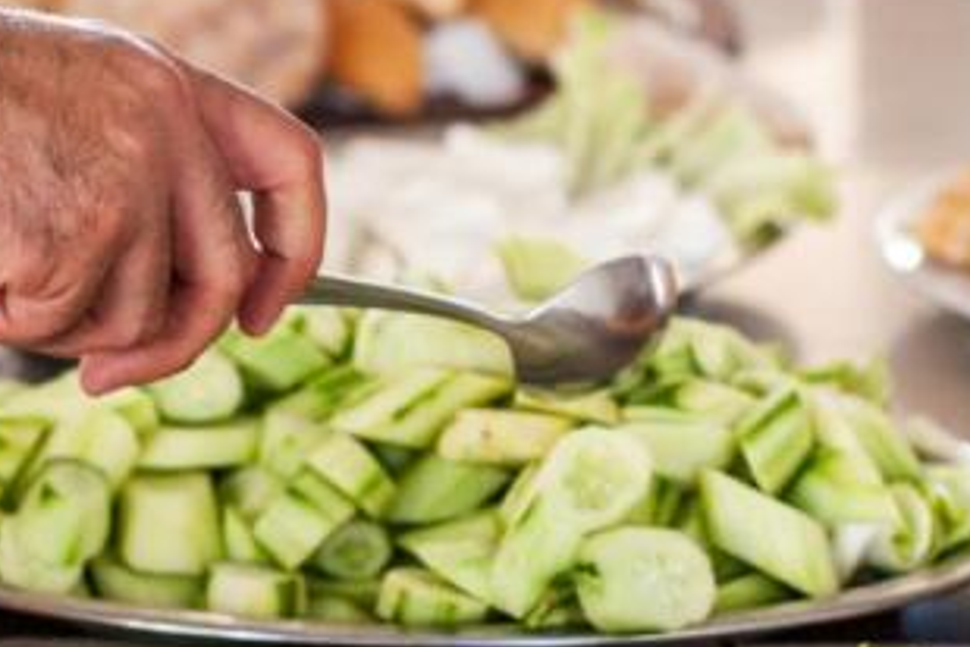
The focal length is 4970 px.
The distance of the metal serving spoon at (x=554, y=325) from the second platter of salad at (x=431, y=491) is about 8cm.
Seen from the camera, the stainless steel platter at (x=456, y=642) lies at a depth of 155cm.
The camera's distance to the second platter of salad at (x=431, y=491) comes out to 161cm.
